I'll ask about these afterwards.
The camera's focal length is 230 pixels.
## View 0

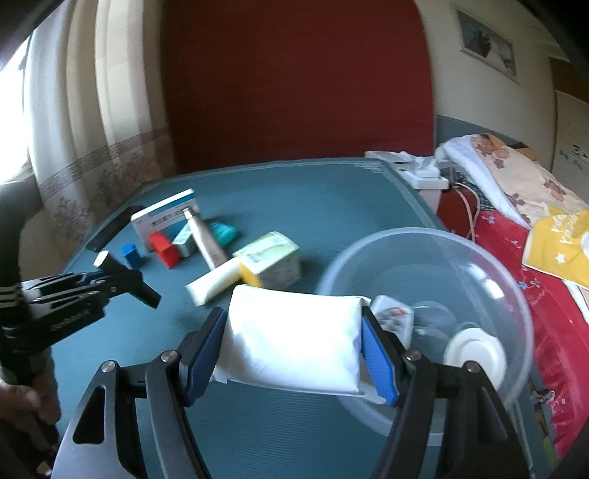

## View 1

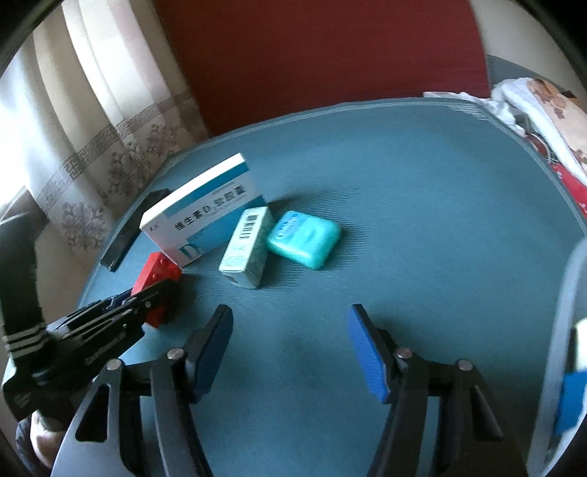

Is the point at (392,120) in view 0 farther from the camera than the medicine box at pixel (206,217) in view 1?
Yes
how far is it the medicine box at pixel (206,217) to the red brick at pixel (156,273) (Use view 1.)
~67 millimeters
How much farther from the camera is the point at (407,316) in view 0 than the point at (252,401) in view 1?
63 millimeters
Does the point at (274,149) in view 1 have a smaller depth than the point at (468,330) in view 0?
No
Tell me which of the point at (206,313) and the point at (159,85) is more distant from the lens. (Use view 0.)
The point at (159,85)
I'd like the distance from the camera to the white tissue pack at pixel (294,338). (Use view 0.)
~103 millimeters
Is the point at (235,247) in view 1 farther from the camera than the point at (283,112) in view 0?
No
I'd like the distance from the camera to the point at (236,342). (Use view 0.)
~106 millimeters
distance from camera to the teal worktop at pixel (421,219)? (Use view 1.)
~150 millimeters
